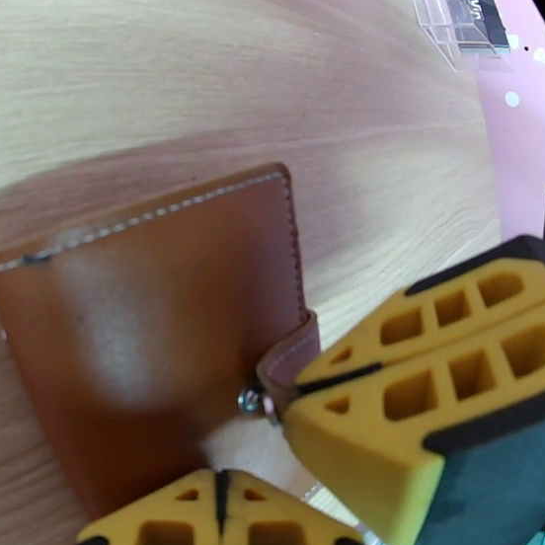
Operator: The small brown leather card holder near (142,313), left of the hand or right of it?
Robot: left
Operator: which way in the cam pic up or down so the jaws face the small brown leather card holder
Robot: up
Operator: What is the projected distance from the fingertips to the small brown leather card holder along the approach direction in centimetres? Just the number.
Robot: 0.9
